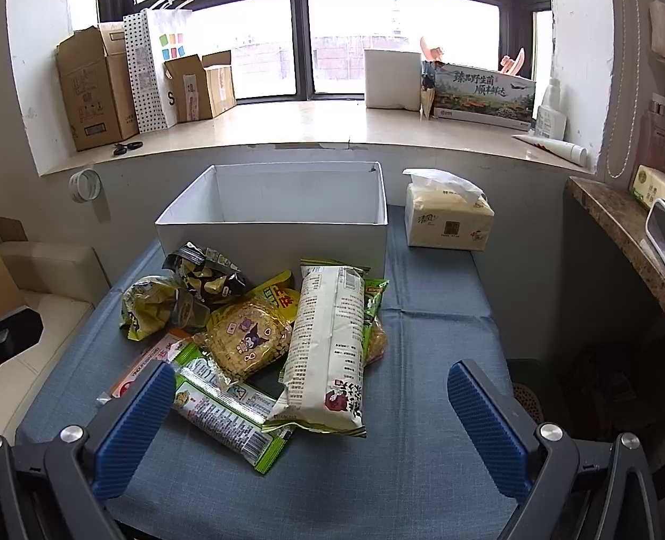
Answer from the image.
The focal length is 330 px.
Estimate the camera's range to the tissue pack near (448, 218). Reply in plain English. -> Depth: 18.9 inches.
Estimate the camera's range to the long white packet near (328, 348). Reply in plain English. -> Depth: 10.3 inches.
Estimate the camera's range to pixel (489, 103). Reply in plain English. -> Depth: 29.0 inches.
Estimate the camera's range to pixel (474, 413). Reply in plain English. -> Depth: 3.5 inches.
Estimate the camera's range to pixel (181, 427). Reply in plain English. -> Depth: 11.0 inches.
